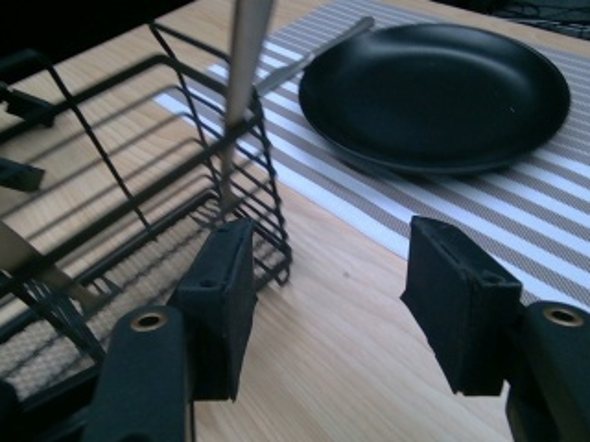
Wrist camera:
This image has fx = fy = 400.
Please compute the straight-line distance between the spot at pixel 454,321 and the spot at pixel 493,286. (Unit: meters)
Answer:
approx. 0.012 m
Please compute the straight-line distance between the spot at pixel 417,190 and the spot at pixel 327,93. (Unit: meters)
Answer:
approx. 0.126 m
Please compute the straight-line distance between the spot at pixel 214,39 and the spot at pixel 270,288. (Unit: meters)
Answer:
approx. 0.349 m
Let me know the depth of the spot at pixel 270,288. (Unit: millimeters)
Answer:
approx. 251 mm
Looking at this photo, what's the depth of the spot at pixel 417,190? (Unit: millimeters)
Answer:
approx. 289 mm
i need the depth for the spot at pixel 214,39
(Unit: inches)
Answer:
approx. 18.6 in
